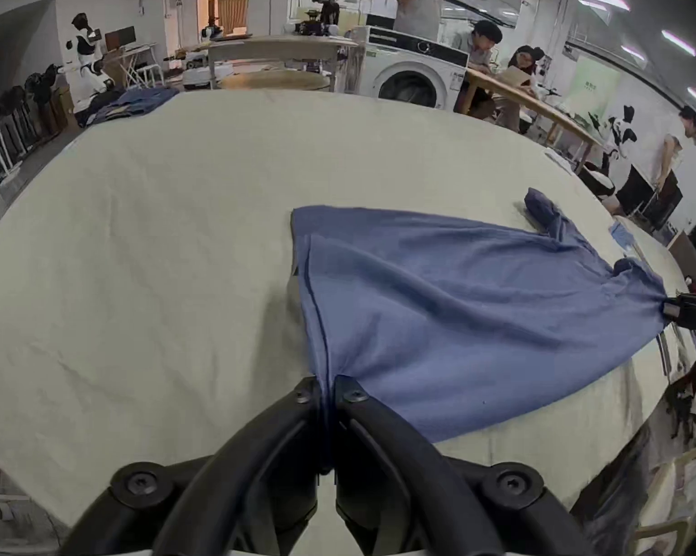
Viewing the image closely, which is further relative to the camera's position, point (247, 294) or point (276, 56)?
point (276, 56)

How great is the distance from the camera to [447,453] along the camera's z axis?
0.164m

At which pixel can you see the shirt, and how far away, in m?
(451, 307), 0.215 m

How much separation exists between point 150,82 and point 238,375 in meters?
4.593

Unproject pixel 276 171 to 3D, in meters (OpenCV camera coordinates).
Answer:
(-0.111, -0.170, 0.375)

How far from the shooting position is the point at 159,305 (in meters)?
0.212

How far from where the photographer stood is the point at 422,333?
20.1cm

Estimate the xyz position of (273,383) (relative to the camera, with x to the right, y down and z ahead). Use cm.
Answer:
(-6.1, 8.9, 20.0)

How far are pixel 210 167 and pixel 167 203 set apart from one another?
0.108 meters

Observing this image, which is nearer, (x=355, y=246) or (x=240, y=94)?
(x=355, y=246)

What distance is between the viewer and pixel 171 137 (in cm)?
41.3

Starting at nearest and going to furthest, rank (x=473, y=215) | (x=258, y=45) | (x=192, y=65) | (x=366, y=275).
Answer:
(x=366, y=275) → (x=473, y=215) → (x=258, y=45) → (x=192, y=65)

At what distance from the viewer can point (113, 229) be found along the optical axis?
24.9 centimetres

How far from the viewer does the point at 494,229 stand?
1.024ft

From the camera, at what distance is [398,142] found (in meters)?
0.528

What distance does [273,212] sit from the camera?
318mm

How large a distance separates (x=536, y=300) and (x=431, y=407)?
18.8 centimetres

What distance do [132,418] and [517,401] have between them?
13.03 inches
